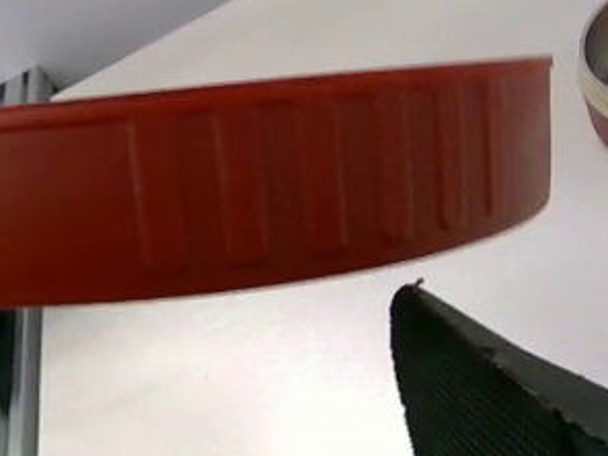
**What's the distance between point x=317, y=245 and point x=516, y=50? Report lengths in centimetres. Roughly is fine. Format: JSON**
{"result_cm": 49}

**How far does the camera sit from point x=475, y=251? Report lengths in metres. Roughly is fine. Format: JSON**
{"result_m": 0.45}

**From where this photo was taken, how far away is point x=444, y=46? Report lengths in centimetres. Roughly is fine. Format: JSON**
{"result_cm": 57}

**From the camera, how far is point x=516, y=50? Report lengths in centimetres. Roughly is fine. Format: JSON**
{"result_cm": 53}

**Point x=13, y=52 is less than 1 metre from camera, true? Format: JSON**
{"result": true}

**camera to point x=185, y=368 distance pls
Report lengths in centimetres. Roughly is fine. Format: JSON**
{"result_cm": 48}

